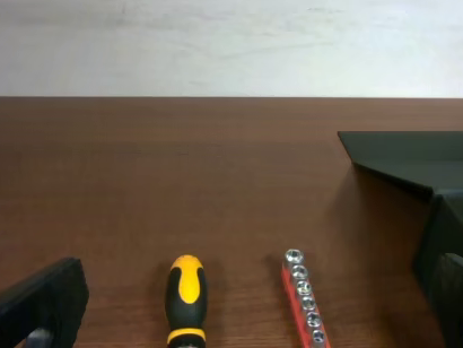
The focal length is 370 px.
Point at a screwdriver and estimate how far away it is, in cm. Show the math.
Location: (186, 292)
Edge pixels: (165, 301), (207, 301)
Size in pixels = 207 - 165 = 42 px
Actual size ≈ 2.8 cm
Distance = focal length × actual size / size in pixels = 370 × 2.8 / 42 = 24.7 cm
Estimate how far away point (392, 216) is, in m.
0.376
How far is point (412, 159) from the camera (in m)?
0.474
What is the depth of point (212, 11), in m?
0.547
